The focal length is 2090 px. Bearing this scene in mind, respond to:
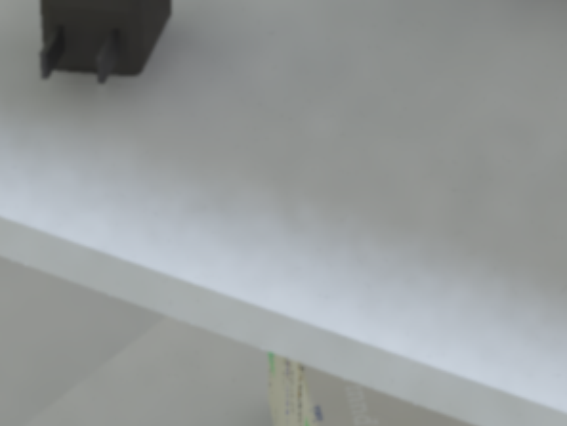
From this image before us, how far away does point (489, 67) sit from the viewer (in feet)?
1.607

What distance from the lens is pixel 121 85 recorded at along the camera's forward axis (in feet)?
1.579

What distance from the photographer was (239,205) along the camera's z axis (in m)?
0.433

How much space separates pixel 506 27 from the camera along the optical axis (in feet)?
1.671

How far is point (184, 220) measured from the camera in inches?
16.83

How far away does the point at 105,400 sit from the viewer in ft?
2.141

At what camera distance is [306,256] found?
0.415m
